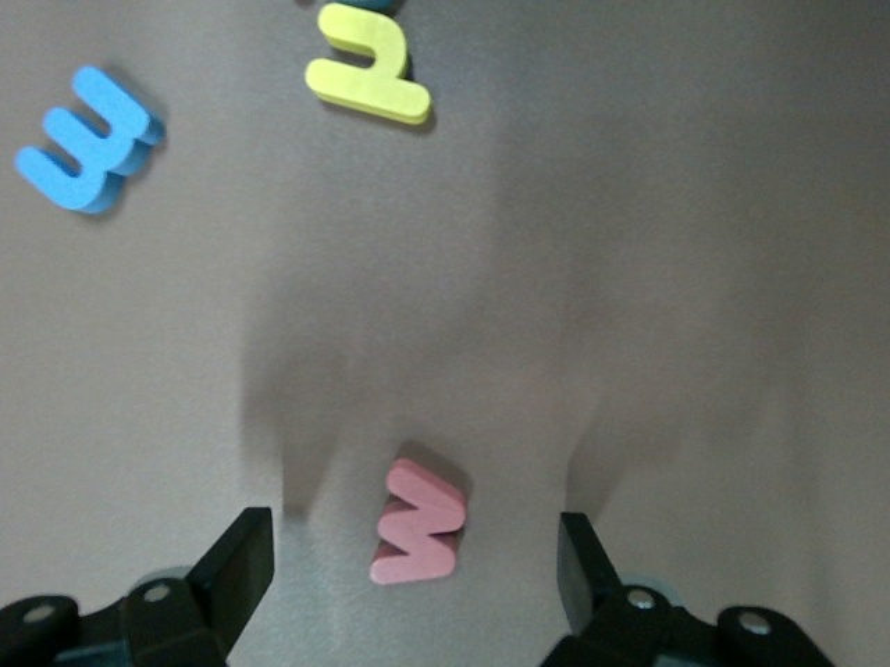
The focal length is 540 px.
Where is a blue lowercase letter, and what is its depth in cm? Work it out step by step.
Location: (86, 138)
Edge pixels: (51, 199), (128, 93)
Size in the image = sqrt((128 - 51)^2 + (199 - 93)^2) = 131 px
Actual size ≈ 3.7 cm
Depth = focal length * actual size / size in the image = 540 * 3.7 / 131 = 15.3 cm
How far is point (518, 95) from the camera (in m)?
0.15
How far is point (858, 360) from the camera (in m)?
0.15
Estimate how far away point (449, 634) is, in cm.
16.4
